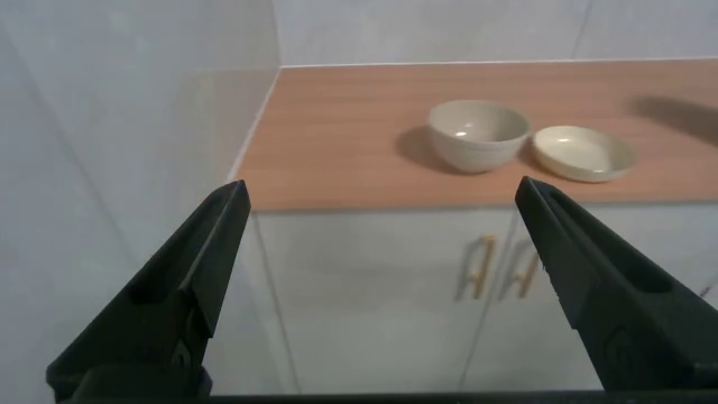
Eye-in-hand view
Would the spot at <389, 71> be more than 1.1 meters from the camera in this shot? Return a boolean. False
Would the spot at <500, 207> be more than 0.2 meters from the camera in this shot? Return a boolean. True
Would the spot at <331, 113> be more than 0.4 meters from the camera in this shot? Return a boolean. True
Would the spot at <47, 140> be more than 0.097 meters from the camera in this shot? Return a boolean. True
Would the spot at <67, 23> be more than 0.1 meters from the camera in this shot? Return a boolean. True
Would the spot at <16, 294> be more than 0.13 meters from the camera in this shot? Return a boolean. True
